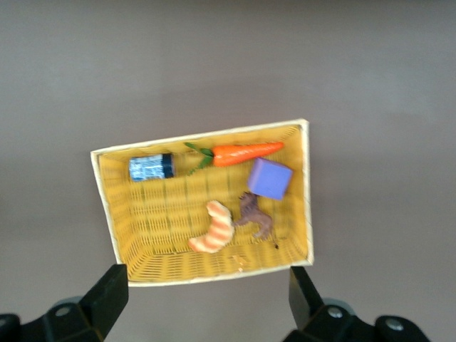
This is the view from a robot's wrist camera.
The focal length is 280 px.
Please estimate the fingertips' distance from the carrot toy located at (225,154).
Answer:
373 mm.
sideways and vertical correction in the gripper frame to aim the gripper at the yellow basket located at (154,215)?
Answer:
Left 144 mm and down 79 mm.
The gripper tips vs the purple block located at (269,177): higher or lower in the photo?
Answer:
Lower.
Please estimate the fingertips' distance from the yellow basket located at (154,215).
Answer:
443 mm.
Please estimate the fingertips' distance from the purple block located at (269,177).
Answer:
362 mm.
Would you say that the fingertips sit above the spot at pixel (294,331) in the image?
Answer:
Yes.
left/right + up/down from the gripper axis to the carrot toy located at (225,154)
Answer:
Right 6 mm and up 50 mm.
